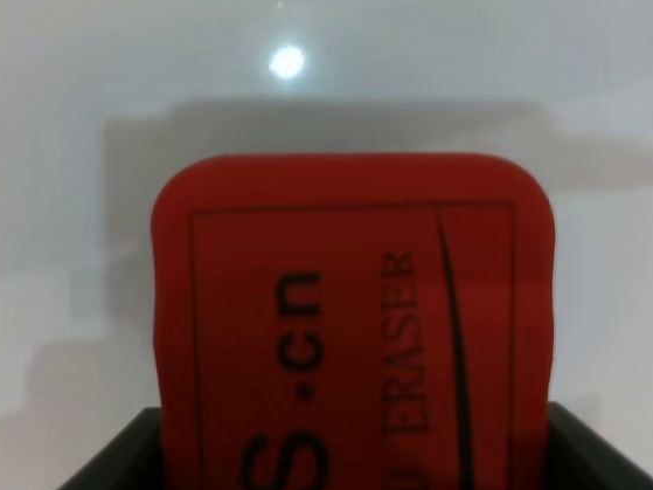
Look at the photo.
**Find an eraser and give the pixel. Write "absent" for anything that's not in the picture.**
column 354, row 345

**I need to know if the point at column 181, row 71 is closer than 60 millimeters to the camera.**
no

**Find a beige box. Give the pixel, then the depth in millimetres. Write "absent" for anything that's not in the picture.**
absent

